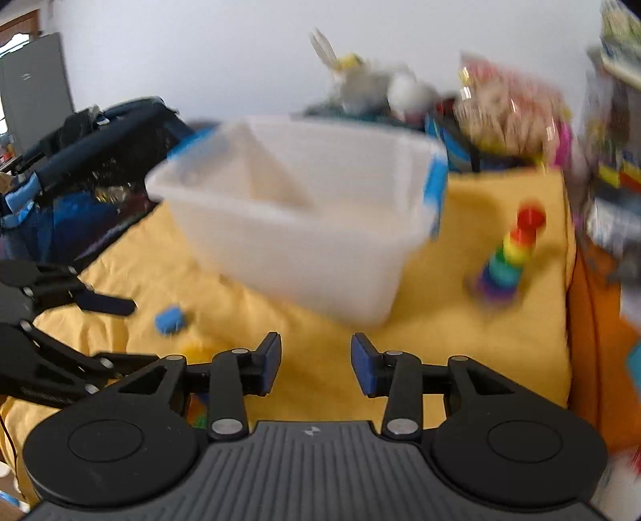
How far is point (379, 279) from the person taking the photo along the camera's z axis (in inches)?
8.02

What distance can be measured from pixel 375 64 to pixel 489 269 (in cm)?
40.4

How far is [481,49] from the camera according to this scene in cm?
36.0

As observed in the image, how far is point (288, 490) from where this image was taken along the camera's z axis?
4.1 centimetres

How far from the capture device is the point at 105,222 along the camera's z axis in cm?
64.3

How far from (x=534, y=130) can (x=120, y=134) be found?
0.707 meters

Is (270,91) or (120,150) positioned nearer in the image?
(120,150)

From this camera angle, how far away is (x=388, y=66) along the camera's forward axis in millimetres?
432

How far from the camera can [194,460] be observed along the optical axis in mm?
46

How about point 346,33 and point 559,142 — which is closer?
point 559,142

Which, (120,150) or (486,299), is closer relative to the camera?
(486,299)

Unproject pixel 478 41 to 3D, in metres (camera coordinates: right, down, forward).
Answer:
(0.279, -0.405, 0.353)

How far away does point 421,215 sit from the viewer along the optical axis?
0.585 ft

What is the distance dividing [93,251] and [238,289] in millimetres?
549

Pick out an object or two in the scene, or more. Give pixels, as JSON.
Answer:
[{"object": "rainbow ring stacker", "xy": [509, 257]}]

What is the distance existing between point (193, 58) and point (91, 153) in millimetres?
488

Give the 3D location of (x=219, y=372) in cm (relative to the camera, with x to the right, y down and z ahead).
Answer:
(-2.8, 2.8, 7.8)

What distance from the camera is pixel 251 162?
1.092ft
